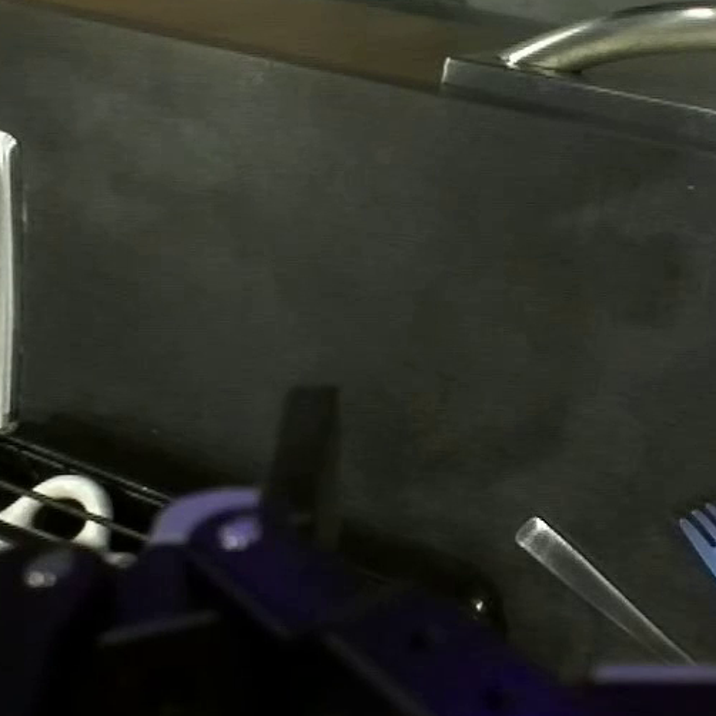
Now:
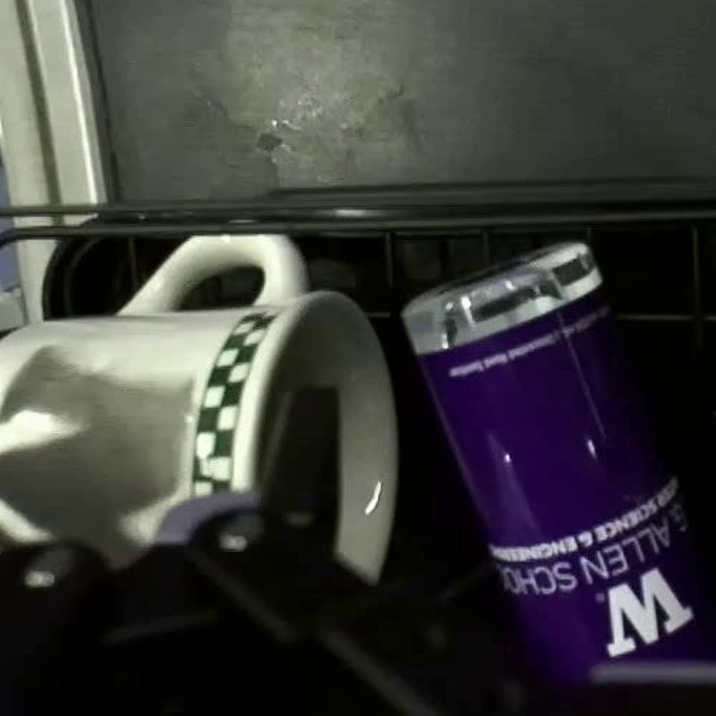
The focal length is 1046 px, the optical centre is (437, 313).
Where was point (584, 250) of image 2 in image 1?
hidden
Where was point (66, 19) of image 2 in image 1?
[5, 269]
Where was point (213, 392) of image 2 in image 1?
hidden
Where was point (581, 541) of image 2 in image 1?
out of view
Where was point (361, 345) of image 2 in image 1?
hidden
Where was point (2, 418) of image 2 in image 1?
out of view
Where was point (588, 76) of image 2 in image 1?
hidden
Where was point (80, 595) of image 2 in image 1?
on the gripper
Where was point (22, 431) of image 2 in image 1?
out of view
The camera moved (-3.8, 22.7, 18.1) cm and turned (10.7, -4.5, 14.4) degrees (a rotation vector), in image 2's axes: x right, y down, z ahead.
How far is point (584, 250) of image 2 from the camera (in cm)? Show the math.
Match in image 1: hidden, so can't triangulate
Depth ≈ 24.6 cm
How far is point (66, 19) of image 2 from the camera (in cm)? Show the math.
Match in image 1: (5, 269)
Lens distortion: small
Corrected for the turn = (5, 269) rotated by (-10.7, 4.5, -14.4) degrees = (118, 560)
Shift in y = 560 - 19 = 541 px
Pixels from centre = 560 - 313 = 247 px
Depth = (focal length × move down - pixels from centre × move ahead) / shift = (1046 × 22.7 - 247 × 18.1) / 541 = (23744.2 - 4470.7) / 541 = 19273.5 / 541 = 35.6 cm
